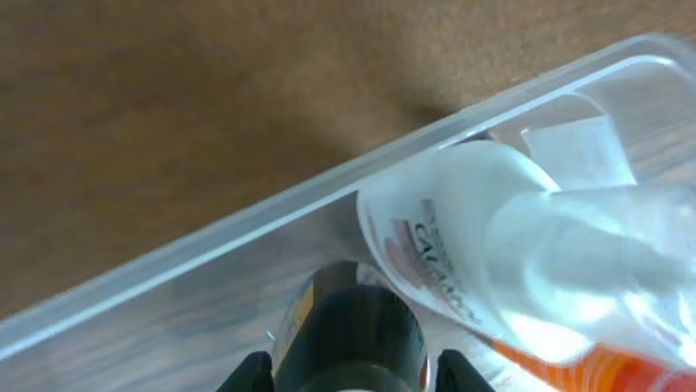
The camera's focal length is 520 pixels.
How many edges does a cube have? Twelve edges
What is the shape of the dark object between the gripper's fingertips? It is rounded, like a cylinder with a circular end.
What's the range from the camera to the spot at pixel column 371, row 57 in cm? 21.9
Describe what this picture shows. A gripper reaches into a clear plastic bin on a brown surface, with a dark rounded object between its fingertips and white and orange items to the right.
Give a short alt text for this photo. Gripper over a clear bin of items
